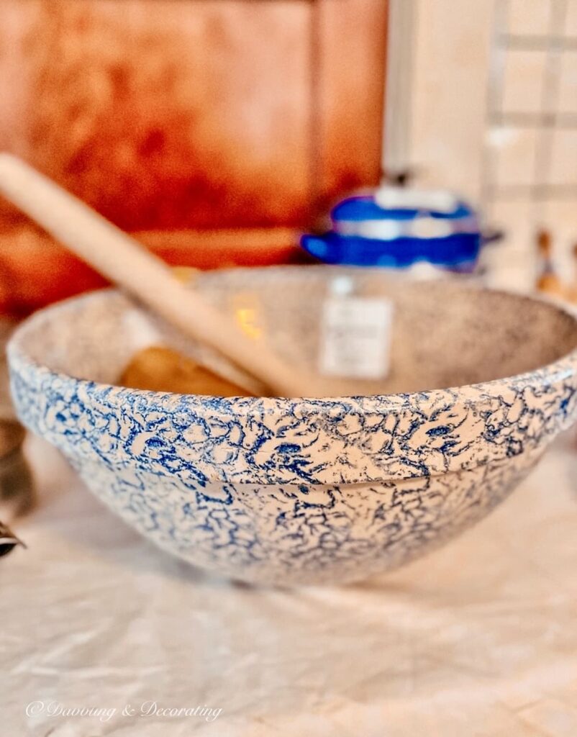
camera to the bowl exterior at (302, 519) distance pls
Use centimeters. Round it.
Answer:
~53 cm.
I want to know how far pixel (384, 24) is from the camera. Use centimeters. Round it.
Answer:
~96 cm.
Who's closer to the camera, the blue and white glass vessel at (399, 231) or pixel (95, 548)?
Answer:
Pixel (95, 548).
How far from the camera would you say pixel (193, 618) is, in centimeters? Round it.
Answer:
~60 cm.
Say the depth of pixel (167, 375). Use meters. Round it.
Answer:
~0.67 m.
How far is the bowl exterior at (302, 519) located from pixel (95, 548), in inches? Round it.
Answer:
~8 in.
